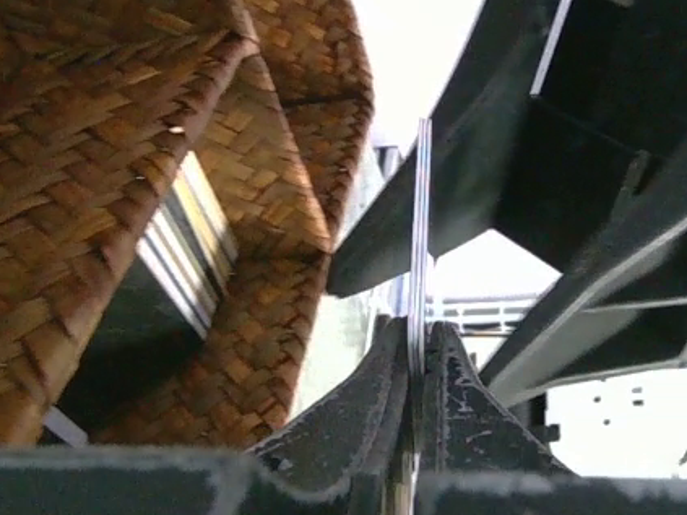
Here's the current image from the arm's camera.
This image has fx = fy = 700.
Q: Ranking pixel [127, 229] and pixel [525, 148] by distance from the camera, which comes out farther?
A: That's pixel [525, 148].
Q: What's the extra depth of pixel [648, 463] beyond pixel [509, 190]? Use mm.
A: 244 millimetres, approximately.
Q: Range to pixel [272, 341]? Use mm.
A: Somewhere near 254 millimetres.
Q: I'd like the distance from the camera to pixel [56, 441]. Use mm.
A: Roughly 228 millimetres from the viewpoint.
